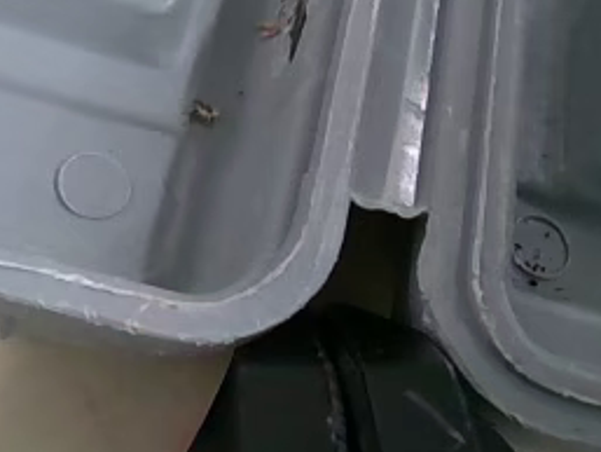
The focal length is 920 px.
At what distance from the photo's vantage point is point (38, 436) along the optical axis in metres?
0.096

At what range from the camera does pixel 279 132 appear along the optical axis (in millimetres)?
92

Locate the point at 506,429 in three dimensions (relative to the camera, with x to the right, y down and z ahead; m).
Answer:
(0.018, 0.018, 0.083)

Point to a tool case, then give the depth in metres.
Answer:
(71, 186), 0.100 metres

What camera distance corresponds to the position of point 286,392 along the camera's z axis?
0.230 feet

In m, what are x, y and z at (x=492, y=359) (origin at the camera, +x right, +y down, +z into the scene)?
(0.016, 0.011, 0.078)

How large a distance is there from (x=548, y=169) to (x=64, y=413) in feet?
0.207

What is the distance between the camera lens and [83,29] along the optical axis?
106mm

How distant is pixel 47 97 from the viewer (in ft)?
0.338

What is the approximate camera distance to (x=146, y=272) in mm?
101

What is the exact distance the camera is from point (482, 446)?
6.7 centimetres

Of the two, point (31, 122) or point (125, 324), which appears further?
point (31, 122)

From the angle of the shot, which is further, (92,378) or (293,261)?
(92,378)

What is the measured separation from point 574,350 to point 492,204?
14mm

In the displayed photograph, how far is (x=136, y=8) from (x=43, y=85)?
1.4cm

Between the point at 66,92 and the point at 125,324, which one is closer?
the point at 125,324

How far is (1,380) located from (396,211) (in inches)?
1.86

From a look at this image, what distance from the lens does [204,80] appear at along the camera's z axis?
4.28 inches
